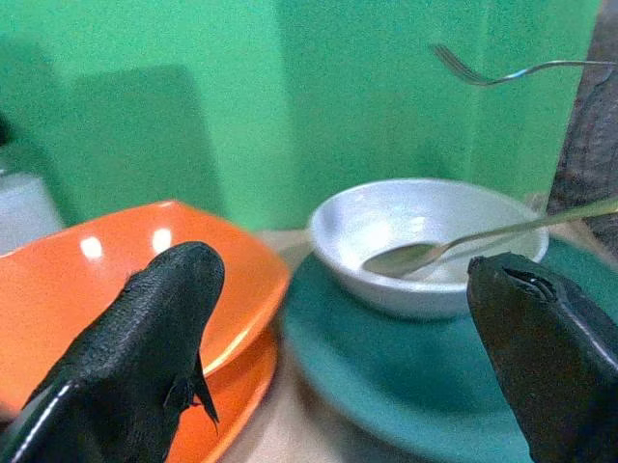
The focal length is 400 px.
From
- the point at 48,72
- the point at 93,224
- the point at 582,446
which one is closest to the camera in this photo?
the point at 582,446

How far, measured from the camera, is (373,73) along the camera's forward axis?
334mm

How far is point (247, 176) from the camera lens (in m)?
0.388

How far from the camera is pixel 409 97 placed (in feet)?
1.119

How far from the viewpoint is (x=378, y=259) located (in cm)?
31.2

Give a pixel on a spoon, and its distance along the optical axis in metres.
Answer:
(404, 258), 0.308 metres

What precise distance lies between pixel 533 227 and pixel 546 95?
151 mm

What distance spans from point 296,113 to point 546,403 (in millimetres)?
322

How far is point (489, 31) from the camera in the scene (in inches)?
12.29

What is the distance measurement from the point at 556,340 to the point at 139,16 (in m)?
0.373

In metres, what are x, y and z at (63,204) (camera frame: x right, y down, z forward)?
(-0.262, -0.033, 0.414)

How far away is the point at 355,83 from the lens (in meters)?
0.339

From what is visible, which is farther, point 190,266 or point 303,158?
point 303,158

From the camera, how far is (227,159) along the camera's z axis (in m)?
0.380

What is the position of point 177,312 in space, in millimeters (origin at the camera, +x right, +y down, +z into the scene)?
(-25, 14, 74)

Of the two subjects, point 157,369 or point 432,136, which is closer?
point 157,369

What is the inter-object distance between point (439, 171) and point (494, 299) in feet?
1.004

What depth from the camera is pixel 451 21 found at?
0.310 m
